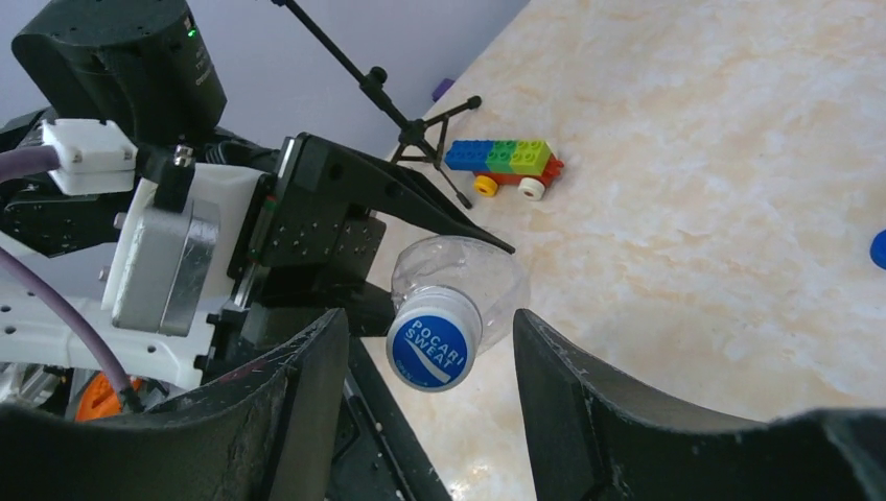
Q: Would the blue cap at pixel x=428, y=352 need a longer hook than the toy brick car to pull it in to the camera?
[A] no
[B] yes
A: A
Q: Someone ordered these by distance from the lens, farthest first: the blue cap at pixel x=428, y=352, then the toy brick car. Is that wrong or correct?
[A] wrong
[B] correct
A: A
